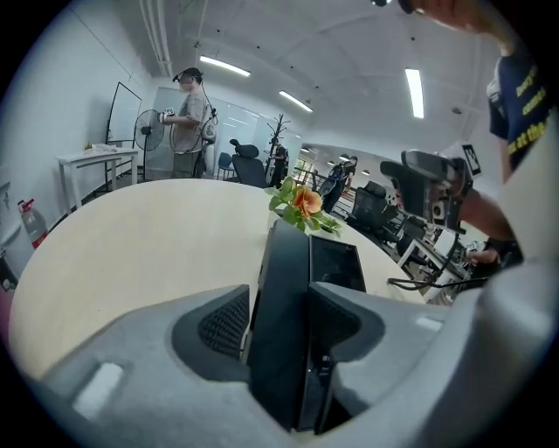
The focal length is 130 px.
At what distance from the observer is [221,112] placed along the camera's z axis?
3.166 m

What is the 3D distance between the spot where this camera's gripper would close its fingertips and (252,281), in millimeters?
125

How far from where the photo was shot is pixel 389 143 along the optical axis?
2.876 meters

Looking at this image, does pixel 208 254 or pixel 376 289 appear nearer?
pixel 208 254

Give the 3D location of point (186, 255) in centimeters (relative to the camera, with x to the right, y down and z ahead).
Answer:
(-16.7, 6.1, 20.4)

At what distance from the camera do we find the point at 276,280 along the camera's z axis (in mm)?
101

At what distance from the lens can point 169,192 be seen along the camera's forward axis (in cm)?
37.7

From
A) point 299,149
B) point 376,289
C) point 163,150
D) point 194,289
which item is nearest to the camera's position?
point 194,289

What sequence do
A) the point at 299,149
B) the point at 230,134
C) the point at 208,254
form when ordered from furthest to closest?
1. the point at 299,149
2. the point at 230,134
3. the point at 208,254

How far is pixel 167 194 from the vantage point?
13.94 inches

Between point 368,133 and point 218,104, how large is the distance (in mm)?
4740

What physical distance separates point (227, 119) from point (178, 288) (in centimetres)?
486.3

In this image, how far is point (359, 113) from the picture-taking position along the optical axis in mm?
3363

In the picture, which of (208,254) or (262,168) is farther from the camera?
(262,168)

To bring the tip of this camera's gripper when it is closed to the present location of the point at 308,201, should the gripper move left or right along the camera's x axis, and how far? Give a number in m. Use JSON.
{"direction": "right", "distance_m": 0.044}

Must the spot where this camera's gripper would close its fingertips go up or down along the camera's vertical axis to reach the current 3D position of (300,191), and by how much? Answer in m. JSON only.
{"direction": "up", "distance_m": 0.107}

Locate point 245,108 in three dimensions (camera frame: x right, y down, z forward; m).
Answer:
(-1.097, -3.688, 3.462)

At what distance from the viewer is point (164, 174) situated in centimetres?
278.4

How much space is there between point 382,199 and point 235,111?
182.51 inches

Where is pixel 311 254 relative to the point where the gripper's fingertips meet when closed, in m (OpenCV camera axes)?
(0.026, -0.019, 0.027)

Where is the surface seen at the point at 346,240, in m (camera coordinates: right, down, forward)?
(0.262, 0.071, 0.485)

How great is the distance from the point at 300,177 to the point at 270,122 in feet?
8.487

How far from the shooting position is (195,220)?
30.1cm

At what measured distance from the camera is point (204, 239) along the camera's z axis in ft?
0.853

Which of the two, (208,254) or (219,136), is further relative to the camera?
(219,136)

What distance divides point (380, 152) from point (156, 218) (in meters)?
4.848

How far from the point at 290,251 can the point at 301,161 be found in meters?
6.338
